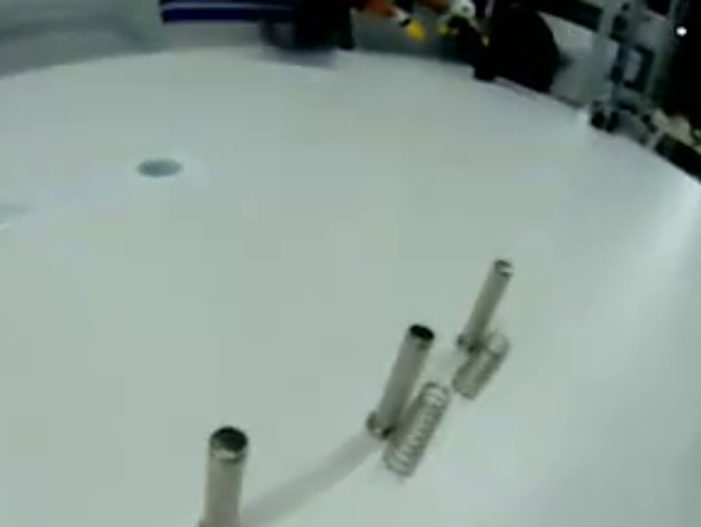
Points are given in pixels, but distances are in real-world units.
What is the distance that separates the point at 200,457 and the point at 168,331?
8.2 centimetres

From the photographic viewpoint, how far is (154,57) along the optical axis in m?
0.901

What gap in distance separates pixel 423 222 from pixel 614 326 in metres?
0.178

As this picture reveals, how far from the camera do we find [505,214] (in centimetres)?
50.1

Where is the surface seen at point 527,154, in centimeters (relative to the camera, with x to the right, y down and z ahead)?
(27.6, -17.8, 76.0)

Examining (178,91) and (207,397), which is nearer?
(207,397)

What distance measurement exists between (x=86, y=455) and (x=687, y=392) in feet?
1.319

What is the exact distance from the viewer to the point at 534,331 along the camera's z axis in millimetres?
333

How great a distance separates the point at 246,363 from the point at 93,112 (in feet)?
1.517

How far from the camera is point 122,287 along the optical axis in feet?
0.897

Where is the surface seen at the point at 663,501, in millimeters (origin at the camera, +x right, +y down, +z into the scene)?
(185, 116, 231)

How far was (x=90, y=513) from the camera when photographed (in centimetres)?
15.5

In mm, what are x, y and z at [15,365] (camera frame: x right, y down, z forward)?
(-160, 43, 206)

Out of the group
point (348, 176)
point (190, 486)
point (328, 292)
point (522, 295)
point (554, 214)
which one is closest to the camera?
point (190, 486)

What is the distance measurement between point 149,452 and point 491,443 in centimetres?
16.1

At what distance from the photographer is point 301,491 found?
189 mm

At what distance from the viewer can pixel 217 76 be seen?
0.783 meters

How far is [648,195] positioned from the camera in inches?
33.58

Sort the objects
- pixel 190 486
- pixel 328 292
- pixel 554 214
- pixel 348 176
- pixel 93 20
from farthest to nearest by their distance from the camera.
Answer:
1. pixel 93 20
2. pixel 554 214
3. pixel 348 176
4. pixel 328 292
5. pixel 190 486

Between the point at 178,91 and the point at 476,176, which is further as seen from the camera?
the point at 178,91

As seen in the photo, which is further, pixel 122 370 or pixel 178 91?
pixel 178 91

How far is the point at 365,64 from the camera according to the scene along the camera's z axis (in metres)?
1.163

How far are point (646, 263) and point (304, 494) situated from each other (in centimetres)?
50.2
